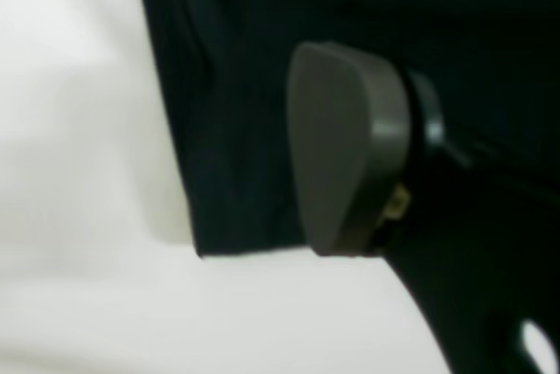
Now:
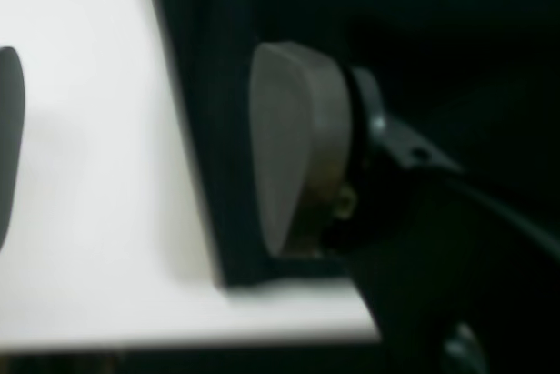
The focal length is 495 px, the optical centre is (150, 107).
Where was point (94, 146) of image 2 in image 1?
[127, 363]
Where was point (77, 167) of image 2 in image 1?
out of view
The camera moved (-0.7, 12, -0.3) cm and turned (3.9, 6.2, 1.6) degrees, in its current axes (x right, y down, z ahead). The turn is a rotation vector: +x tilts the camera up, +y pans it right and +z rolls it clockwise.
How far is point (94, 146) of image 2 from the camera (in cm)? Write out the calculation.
Match in image 1: (127, 363)
Lens distortion: small
With the camera's turn undone = (127, 363) rotated by (-3.9, -6.2, -1.6) degrees = (79, 412)
Parallax in y = 412 − 146 = 266 px
Pixels from centre = 412 − 107 = 305 px
Depth = (focal length × move down − pixels from centre × move ahead) ÷ parallax = (495 × 12 − 305 × (-0.3)) ÷ 266 = (5940 − (-91.5)) ÷ 266 = 6031.5 ÷ 266 = 22.7 cm
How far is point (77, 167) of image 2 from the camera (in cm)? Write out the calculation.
Match in image 1: out of view, so can't triangulate
Depth by eye ≈ 23.0 cm
